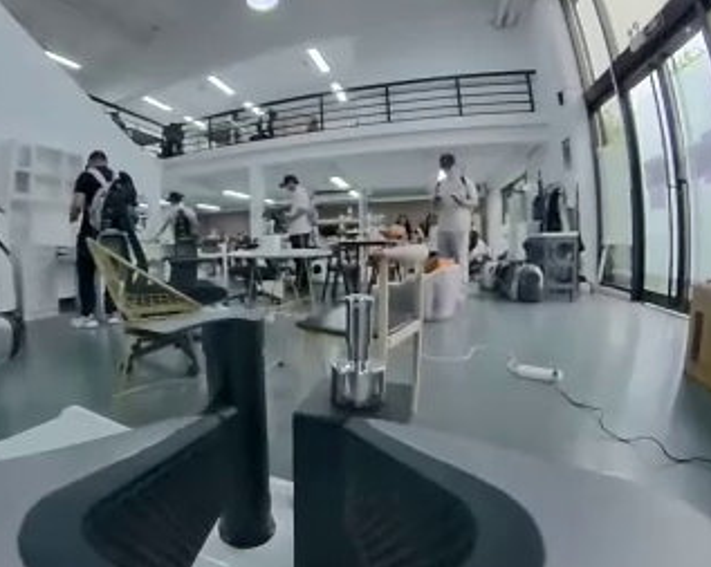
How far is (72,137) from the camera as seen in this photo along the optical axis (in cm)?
301.3

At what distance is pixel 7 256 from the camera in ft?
5.552

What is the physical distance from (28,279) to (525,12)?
309.61 inches

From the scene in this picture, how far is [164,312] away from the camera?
1.240 m

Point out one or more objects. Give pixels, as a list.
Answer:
- dispenser (355, 359)
- faucet (236, 429)

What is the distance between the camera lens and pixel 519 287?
3.757 metres

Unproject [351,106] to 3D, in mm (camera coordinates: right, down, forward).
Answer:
(3, -3234, 5782)

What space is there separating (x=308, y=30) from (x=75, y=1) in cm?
446.9

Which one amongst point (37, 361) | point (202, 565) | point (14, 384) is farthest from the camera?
point (37, 361)

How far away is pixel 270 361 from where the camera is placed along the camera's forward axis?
1981 mm

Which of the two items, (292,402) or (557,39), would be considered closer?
(292,402)

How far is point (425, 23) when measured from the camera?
5213 millimetres

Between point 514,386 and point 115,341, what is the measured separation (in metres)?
2.562

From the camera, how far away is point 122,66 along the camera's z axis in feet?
18.995

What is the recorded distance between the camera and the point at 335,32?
5287 millimetres

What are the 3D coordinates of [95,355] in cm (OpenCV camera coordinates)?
(-165.0, 50.5, 178.8)

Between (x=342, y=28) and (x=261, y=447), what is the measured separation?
6907 mm
